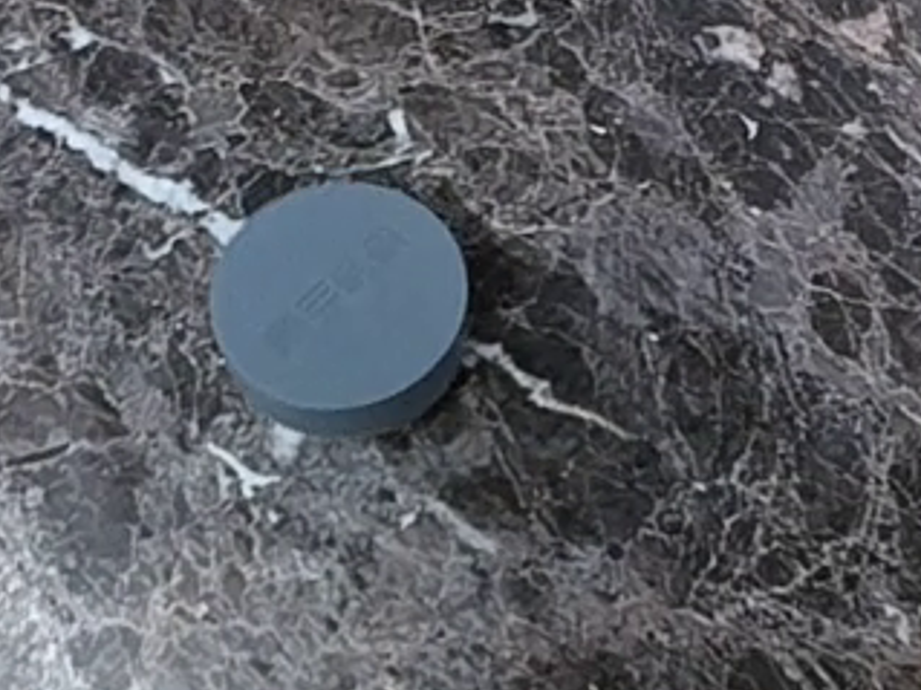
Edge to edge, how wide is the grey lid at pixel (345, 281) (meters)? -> about 0.051m
